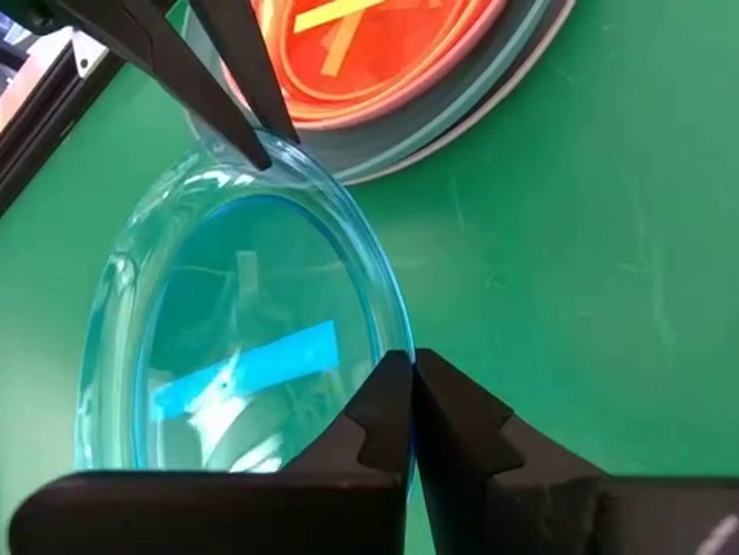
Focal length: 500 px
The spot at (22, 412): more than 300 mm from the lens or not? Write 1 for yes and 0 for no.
1
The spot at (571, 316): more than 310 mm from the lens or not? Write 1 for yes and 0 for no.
0
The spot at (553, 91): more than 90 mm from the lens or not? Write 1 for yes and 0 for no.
1
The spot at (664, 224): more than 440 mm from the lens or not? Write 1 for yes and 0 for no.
0
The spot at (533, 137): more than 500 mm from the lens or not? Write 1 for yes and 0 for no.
0
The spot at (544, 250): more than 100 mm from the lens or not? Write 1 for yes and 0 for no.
1
